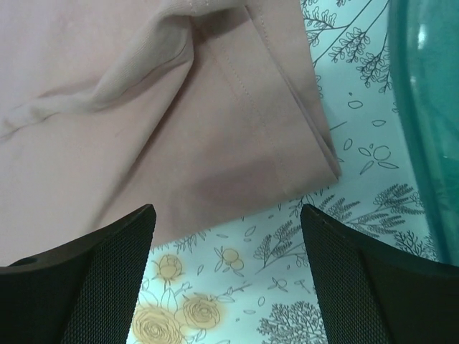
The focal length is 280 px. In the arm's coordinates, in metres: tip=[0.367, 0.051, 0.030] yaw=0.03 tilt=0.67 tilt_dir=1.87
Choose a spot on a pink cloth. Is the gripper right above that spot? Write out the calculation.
Pink cloth: pixel (179, 105)
Where the gripper would land: (234, 199)
Offset right in the image ≈ -0.032 m
Offset up in the image ≈ 0.055 m
Image right, in the arm's axes = (cos(yaw), sin(yaw)) = (cos(0.03), sin(0.03)) = (1.000, 0.030)
Image up, in the arm's axes = (-sin(yaw), cos(yaw)) = (-0.030, 1.000)
Move = offset right · image right + offset up · image up = -0.032 · (1.000, 0.030) + 0.055 · (-0.030, 1.000) = (-0.034, 0.054) m
Target = tip + move = (0.367, 0.051) + (-0.034, 0.054) = (0.333, 0.105) m
Distance to move = √((-0.034)² + 0.054²) = 0.064 m
Lined up (within 0.02 m)? 0.064 ≥ 0.02, so no
